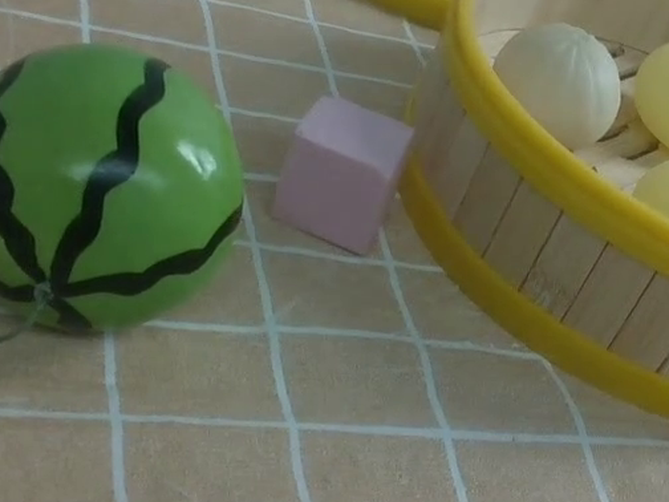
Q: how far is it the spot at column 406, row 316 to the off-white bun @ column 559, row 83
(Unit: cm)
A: 10.9
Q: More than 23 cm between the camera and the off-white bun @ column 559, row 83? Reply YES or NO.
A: YES.
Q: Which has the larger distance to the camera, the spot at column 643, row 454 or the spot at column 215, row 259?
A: spot at column 643, row 454
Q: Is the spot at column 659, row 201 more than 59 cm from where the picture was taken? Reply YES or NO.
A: NO.
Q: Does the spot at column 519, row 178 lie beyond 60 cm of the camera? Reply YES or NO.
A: NO.
